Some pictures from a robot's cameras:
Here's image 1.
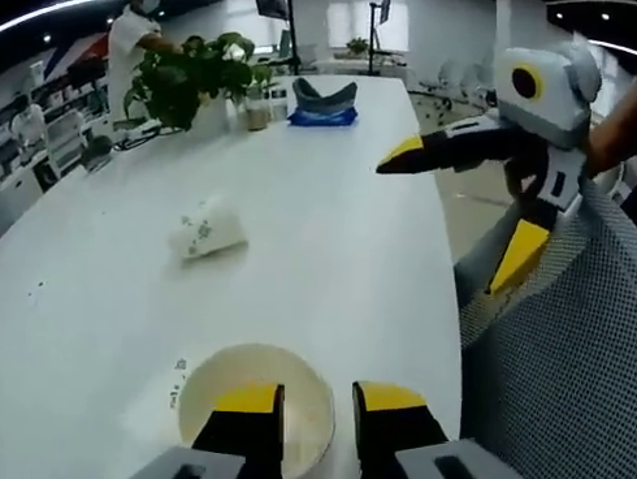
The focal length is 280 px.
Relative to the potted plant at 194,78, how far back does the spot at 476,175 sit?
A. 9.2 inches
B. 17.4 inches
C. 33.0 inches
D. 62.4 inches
D
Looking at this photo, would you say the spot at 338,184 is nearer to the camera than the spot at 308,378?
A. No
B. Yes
A
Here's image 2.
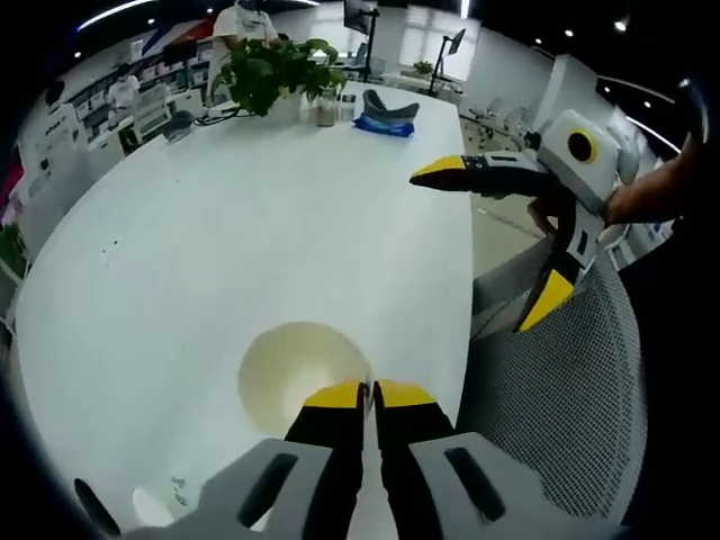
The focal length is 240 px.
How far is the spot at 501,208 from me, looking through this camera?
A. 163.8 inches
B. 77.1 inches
B
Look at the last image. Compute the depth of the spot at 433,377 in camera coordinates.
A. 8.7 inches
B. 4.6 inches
A
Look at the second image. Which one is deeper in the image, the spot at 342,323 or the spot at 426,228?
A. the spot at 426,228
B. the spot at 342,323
A
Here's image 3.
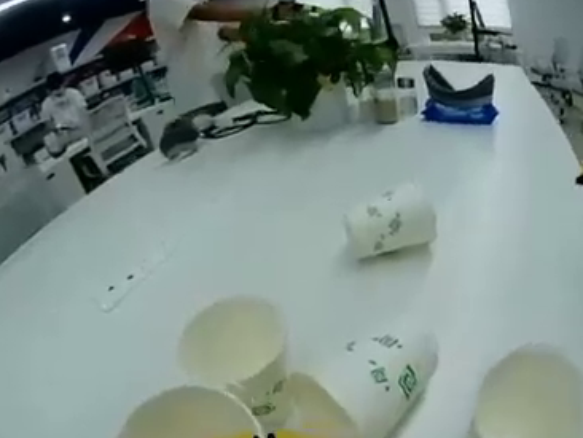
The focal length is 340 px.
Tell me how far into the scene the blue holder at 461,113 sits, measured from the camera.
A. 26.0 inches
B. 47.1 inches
A
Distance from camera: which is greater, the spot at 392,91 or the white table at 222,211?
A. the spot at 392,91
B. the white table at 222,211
A
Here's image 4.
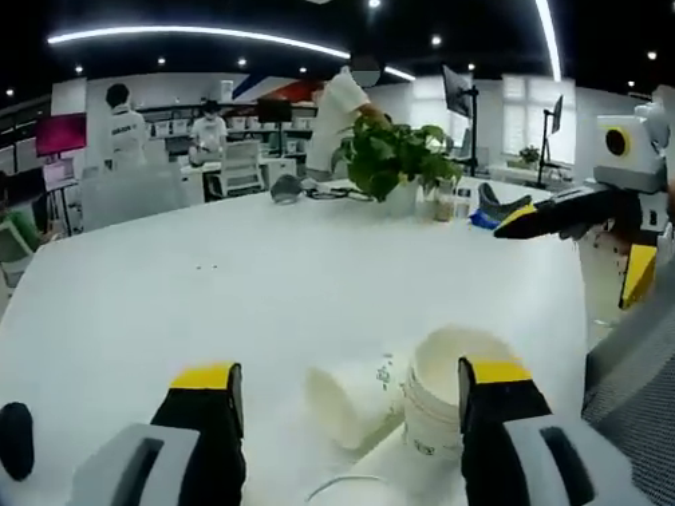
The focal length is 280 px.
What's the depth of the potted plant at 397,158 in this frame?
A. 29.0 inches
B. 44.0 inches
A
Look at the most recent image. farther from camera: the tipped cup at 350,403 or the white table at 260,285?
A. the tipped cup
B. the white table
B
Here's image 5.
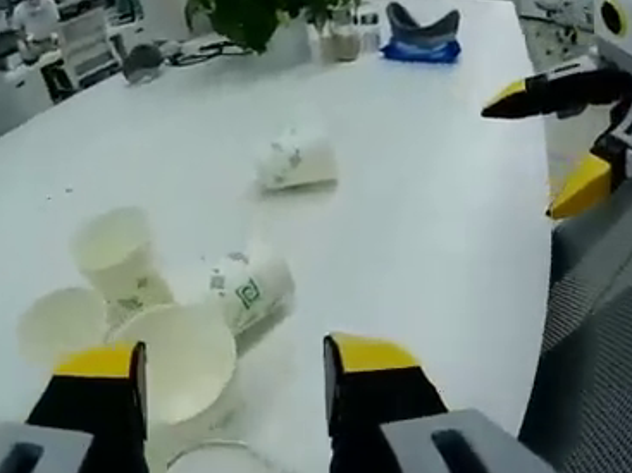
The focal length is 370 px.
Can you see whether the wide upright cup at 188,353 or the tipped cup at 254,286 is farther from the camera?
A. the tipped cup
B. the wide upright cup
A
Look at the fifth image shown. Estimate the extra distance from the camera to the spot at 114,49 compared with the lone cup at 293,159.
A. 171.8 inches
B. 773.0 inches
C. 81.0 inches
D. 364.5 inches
C
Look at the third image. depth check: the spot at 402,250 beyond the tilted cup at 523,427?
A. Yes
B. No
A
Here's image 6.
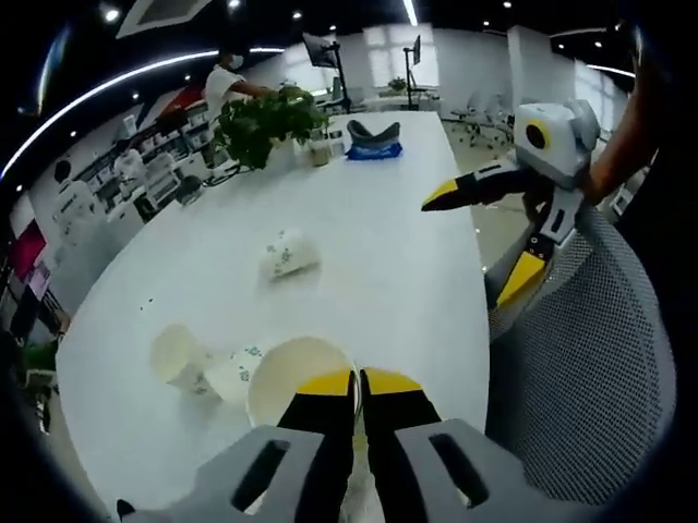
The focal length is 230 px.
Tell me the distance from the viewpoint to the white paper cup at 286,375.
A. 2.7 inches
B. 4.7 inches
B
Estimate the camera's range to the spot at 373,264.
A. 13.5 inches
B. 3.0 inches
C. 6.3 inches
A
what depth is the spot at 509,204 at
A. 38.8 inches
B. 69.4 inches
B
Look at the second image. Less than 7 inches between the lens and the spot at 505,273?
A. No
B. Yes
A
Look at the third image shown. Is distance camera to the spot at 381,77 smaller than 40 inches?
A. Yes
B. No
A
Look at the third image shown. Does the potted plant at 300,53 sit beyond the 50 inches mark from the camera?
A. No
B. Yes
A
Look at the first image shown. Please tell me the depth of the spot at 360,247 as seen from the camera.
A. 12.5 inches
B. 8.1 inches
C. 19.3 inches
A
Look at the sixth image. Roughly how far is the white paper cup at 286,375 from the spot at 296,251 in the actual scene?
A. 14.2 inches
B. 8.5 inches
B
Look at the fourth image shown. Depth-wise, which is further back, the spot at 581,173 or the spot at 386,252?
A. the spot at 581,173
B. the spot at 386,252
A
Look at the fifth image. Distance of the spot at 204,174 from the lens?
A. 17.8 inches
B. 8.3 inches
A
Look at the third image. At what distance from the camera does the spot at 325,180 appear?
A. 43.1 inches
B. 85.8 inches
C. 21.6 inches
C
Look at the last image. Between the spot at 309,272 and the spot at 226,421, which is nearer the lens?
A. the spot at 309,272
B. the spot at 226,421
B
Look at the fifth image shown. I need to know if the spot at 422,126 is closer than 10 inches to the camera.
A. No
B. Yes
A
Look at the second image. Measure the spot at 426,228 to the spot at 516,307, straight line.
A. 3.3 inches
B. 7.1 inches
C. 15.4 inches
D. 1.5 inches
B
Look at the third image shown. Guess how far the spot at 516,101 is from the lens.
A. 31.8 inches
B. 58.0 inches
A
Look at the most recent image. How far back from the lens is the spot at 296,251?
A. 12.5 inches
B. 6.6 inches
A
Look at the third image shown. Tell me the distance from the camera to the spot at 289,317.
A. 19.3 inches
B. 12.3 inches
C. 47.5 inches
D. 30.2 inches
B
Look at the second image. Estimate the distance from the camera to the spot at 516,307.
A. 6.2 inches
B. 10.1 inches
B
